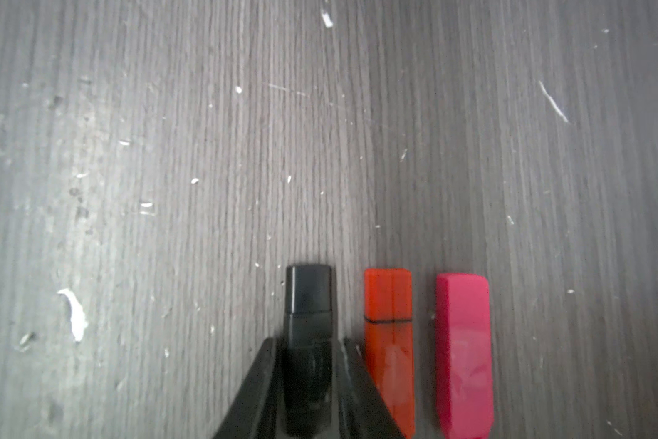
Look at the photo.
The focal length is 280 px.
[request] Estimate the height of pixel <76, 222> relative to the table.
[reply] About 0.0 cm.
